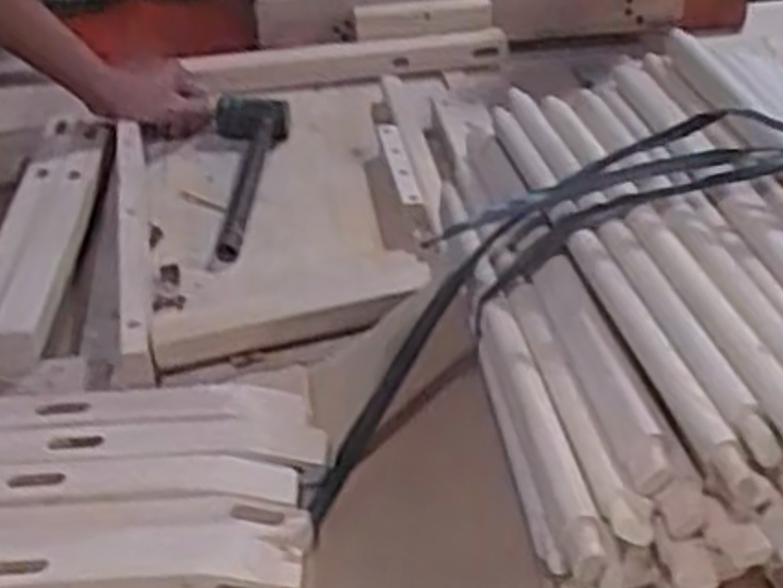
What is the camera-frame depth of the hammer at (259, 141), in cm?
115.0
